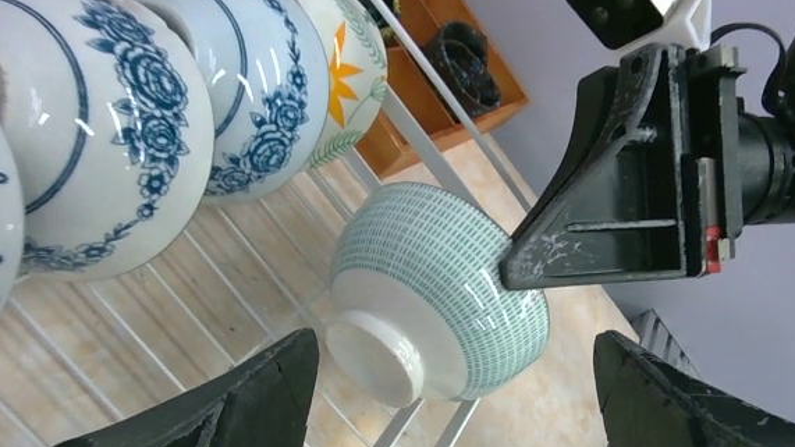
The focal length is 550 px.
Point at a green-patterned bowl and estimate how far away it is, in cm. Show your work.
Position in the image: (425, 326)
Endpoints: (348, 225), (504, 382)
Size in pixels = √((504 - 348)² + (382 - 225)²) = 221 px
Physical size ≈ 9.5 cm
Distance = focal length × physical size / size in pixels = 550 × 9.5 / 221 = 23.6 cm
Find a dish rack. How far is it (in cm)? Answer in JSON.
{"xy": [100, 351], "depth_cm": 26.9}
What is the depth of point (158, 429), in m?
0.08
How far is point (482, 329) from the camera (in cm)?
21.7
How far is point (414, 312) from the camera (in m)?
0.22
